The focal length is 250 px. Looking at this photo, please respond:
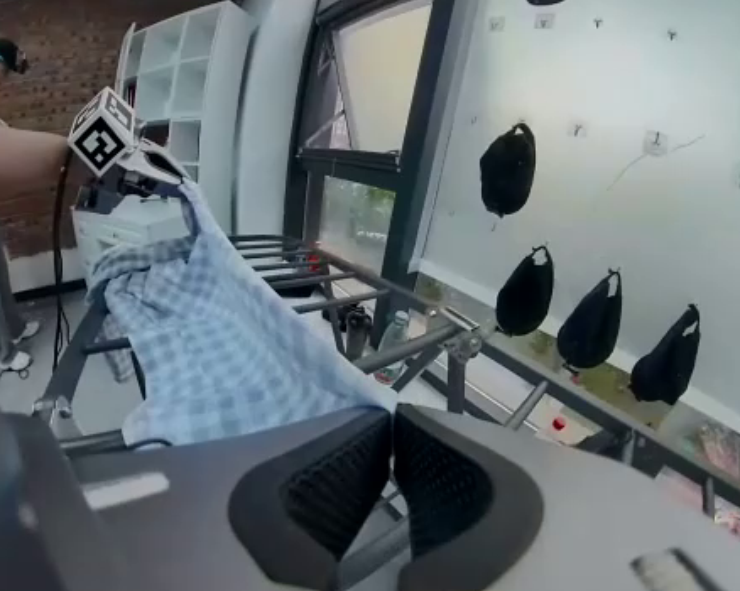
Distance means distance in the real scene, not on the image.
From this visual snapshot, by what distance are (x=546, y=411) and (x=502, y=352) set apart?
552 mm

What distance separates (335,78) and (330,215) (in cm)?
79.9

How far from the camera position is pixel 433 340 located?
1.014ft

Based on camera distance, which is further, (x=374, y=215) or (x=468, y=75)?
(x=374, y=215)

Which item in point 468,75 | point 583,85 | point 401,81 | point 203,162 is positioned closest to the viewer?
point 583,85

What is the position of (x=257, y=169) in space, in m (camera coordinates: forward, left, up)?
(1.328, 0.658, 0.711)

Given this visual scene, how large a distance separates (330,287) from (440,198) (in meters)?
0.496

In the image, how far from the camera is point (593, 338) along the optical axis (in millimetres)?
495

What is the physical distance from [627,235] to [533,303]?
0.294 meters

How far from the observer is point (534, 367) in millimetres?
252

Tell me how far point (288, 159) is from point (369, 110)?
604mm

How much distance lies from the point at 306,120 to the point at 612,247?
1499mm

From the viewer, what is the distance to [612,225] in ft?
1.416

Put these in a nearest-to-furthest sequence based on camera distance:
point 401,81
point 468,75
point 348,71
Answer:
point 468,75, point 401,81, point 348,71

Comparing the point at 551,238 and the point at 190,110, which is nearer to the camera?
the point at 551,238

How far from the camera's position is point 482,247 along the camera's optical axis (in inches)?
28.15

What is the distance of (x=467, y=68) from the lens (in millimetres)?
593

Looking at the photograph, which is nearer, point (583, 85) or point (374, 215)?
point (583, 85)

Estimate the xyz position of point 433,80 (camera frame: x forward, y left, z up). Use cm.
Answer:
(59.6, -17.5, 63.7)

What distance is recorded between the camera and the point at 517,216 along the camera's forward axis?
61.2cm

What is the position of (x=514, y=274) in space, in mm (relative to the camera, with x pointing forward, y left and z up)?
(636, -396, 56)

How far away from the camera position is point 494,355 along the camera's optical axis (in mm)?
287

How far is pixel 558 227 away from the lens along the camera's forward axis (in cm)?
53.4
